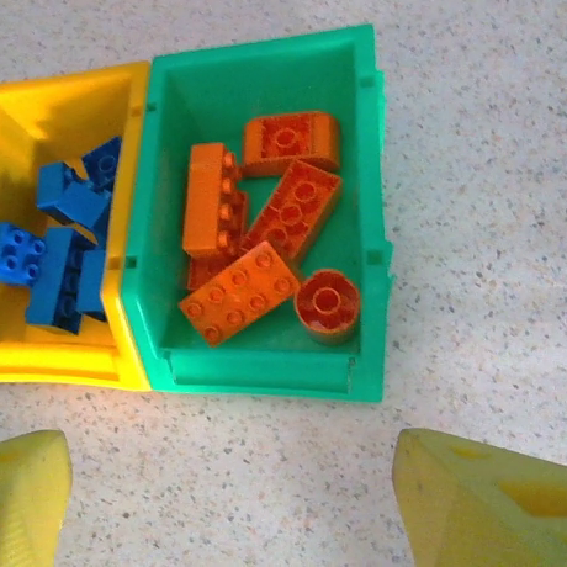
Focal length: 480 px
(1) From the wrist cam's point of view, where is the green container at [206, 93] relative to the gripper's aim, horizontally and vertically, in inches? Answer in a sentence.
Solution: Correction is 0.5 inches left and 1.7 inches up.
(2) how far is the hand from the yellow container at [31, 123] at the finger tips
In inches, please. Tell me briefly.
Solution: 11.7 inches.
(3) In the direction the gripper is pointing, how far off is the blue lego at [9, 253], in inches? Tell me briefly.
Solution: Estimated 7.6 inches.
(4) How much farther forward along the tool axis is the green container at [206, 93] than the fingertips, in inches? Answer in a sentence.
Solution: I'd say 9.1 inches.
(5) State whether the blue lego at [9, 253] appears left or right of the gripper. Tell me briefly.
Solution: Looks like left.
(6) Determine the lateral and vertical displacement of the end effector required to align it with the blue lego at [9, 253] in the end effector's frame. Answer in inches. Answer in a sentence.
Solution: Shift 5.1 inches left and 1.6 inches down.
